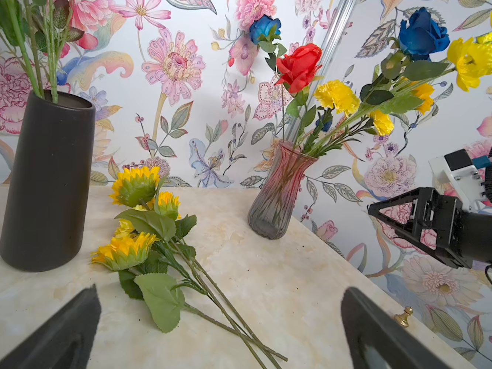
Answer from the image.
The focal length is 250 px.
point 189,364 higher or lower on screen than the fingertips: lower
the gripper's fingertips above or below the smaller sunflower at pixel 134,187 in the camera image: below
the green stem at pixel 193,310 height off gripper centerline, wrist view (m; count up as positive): -0.249
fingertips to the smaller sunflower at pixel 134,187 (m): 0.364
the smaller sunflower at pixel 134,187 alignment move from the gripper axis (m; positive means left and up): [+0.149, -0.141]
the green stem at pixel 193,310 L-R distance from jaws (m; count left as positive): +0.039
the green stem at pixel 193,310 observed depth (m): 0.355
